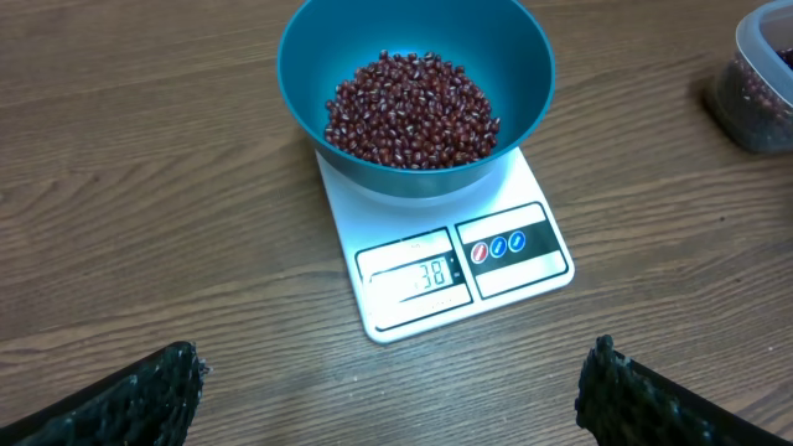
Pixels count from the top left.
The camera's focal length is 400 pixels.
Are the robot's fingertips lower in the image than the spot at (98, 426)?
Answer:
no
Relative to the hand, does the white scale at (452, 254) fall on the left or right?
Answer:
right
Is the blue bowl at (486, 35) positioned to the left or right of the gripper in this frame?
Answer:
right
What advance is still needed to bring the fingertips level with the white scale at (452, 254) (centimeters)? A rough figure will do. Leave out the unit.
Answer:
17
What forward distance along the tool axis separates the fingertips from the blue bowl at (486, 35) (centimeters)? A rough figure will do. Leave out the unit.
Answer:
25
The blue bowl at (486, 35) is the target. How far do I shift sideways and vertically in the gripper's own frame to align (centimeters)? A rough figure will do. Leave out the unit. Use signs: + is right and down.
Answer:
6, -7
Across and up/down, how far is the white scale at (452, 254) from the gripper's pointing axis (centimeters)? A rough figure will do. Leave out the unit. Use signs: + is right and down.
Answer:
4, 7
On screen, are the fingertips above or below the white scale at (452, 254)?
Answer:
below
